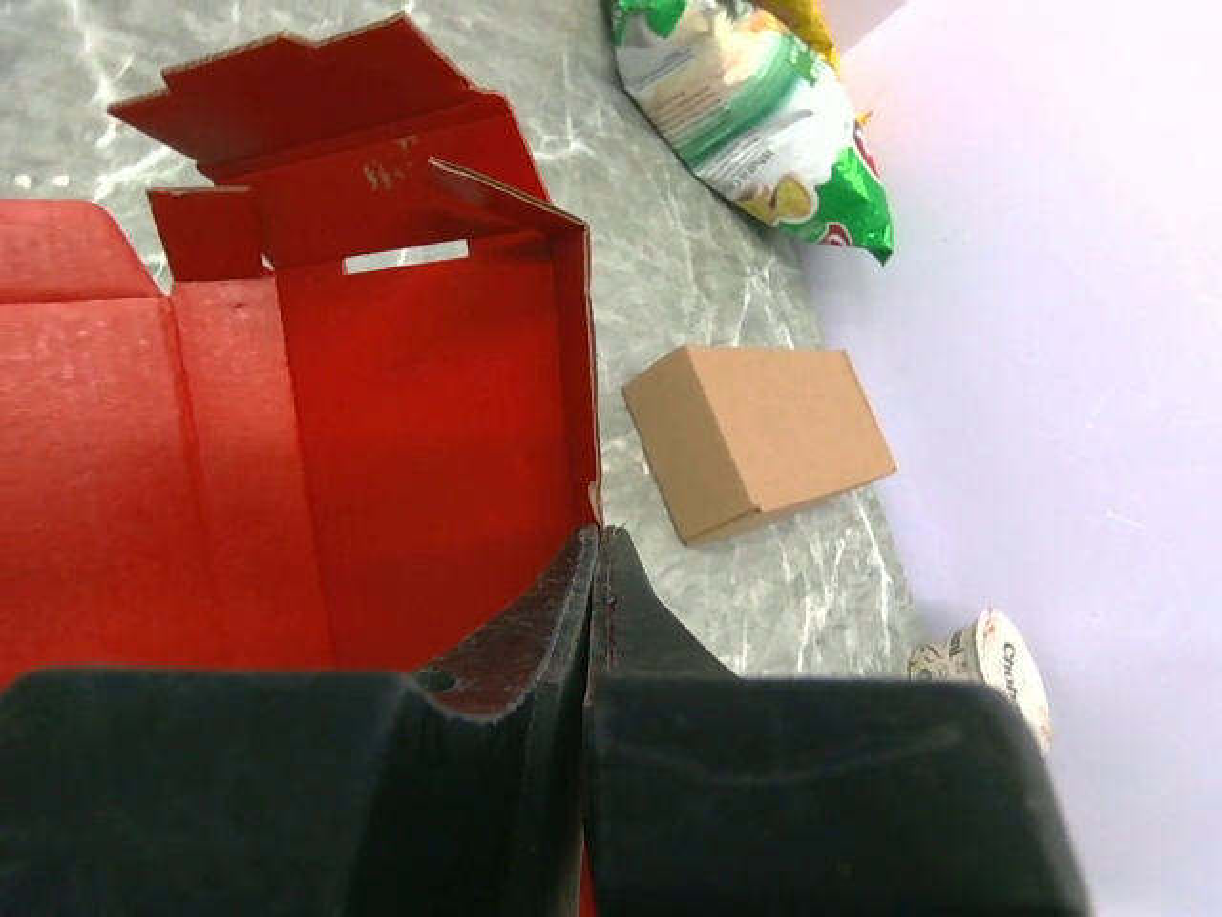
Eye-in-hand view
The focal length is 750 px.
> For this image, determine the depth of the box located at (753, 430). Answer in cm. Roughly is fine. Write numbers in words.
thirty-nine centimetres
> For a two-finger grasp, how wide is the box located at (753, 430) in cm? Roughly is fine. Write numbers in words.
nine centimetres
